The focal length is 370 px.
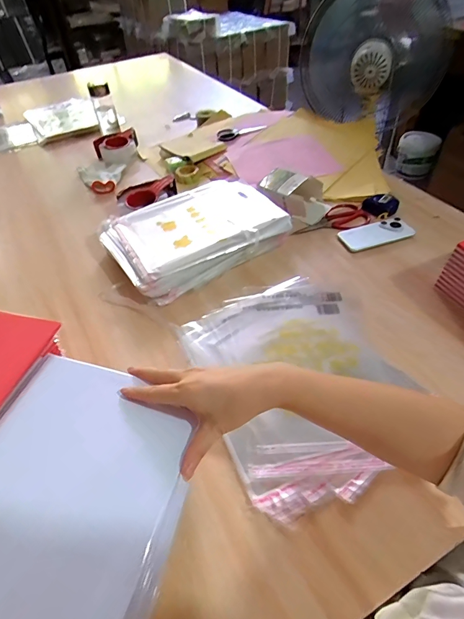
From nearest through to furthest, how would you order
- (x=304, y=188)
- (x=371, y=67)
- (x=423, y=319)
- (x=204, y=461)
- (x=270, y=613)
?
(x=270, y=613) < (x=204, y=461) < (x=423, y=319) < (x=304, y=188) < (x=371, y=67)

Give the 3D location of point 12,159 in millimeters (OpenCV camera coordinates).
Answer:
(-781, -532, 1332)

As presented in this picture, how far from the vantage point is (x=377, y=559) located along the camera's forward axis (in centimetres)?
42.7

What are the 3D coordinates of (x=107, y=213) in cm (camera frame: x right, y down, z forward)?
(-33.2, -25.5, 99.6)

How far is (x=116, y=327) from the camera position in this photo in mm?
698

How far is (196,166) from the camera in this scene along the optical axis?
1128mm

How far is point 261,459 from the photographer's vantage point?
50.9cm

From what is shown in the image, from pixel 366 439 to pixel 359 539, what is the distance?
15.2cm

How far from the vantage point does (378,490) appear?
18.46 inches

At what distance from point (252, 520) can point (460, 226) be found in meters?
0.794

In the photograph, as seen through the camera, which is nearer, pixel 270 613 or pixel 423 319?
pixel 270 613

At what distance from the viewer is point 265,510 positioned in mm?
463

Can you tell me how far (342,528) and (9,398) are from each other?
418 millimetres

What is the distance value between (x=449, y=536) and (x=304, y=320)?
36.3cm

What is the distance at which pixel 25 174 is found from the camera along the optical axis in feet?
4.059

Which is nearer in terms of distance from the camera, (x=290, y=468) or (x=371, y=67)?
(x=290, y=468)

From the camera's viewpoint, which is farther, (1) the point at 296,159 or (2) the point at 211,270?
(1) the point at 296,159

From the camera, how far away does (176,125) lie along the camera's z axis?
56.25 inches

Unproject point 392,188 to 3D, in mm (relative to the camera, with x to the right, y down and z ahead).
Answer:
(430, -324, 1005)

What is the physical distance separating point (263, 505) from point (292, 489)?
0.142 ft

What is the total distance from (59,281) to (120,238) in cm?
16.2

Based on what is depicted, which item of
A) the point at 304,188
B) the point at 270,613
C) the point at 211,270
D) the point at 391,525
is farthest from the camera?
the point at 304,188

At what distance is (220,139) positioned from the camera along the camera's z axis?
1.269 metres
